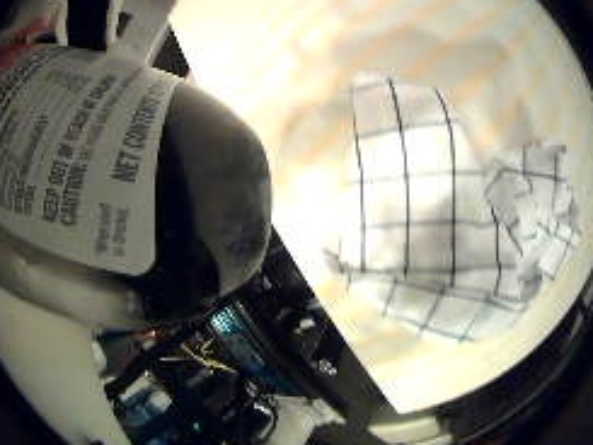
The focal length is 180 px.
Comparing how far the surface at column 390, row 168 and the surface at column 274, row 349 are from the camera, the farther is the surface at column 274, row 349.
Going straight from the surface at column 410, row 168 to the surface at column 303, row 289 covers 60.4 cm.
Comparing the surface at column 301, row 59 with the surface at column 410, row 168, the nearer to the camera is the surface at column 410, row 168.
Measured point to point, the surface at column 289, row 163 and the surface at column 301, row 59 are 18.3 cm apart.
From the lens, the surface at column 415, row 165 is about 18.4 cm away.
